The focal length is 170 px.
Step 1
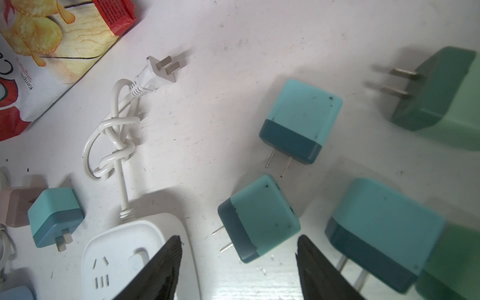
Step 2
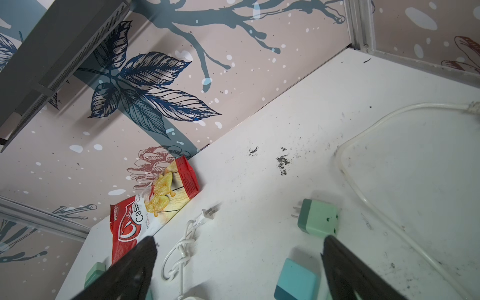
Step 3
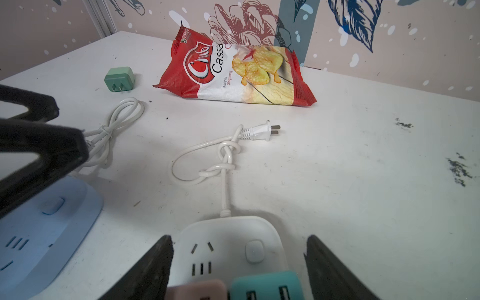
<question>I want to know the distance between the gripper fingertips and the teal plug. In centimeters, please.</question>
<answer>3 cm</answer>
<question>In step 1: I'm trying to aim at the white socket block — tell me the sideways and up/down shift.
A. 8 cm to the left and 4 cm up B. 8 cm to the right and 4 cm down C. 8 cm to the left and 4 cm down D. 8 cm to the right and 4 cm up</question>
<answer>C</answer>
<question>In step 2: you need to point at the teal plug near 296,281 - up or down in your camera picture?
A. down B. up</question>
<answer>A</answer>
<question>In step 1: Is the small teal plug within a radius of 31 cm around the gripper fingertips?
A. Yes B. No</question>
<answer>A</answer>
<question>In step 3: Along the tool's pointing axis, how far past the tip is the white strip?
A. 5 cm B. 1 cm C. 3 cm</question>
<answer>A</answer>
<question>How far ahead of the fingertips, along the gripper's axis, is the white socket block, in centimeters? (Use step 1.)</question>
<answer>2 cm</answer>
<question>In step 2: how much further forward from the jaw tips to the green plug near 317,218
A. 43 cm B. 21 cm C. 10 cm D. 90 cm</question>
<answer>C</answer>
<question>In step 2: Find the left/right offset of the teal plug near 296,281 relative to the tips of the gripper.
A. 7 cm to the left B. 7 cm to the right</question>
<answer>B</answer>
